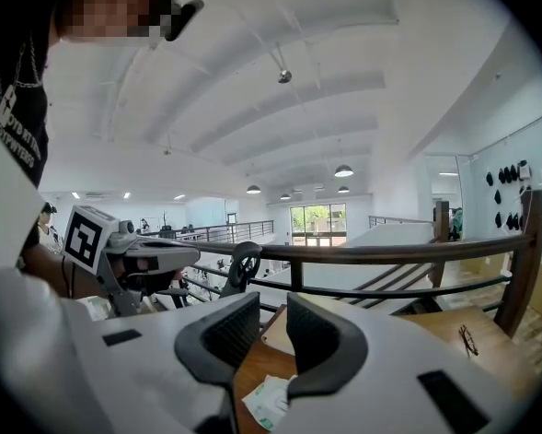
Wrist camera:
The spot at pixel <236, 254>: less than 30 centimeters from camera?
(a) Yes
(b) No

(b)

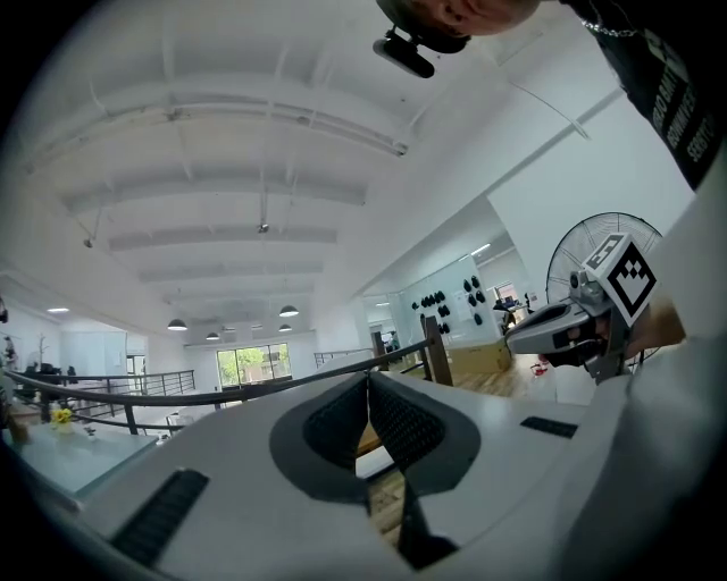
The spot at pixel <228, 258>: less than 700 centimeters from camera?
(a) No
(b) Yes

(b)

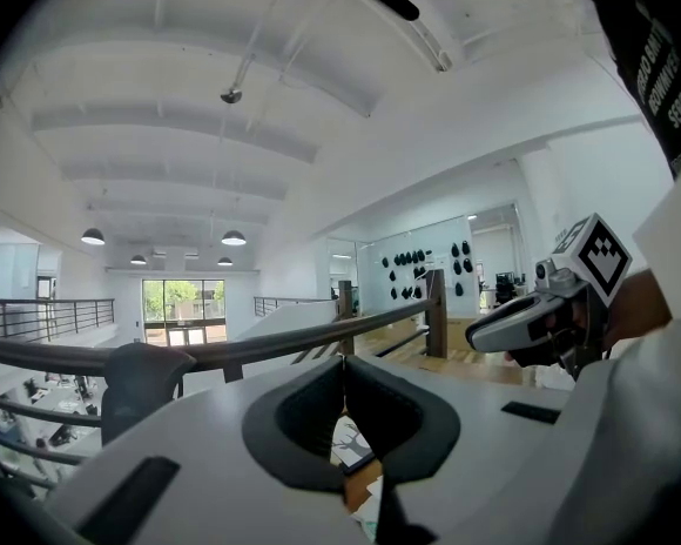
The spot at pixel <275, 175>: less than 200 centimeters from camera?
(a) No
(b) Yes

(a)

